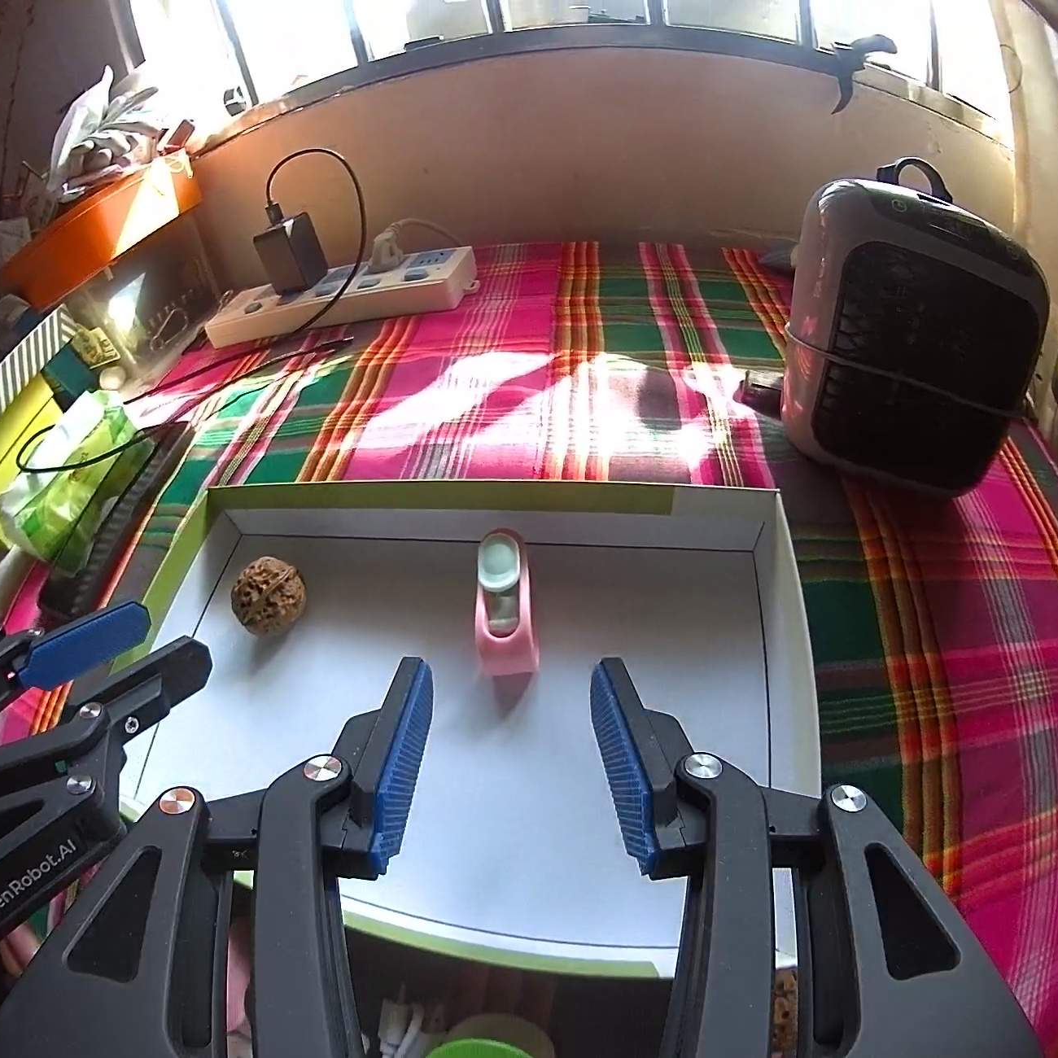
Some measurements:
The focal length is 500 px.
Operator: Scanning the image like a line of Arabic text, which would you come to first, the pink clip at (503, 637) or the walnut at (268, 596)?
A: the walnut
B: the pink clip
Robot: B: the pink clip
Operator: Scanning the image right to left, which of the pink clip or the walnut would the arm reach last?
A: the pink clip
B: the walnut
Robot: B: the walnut
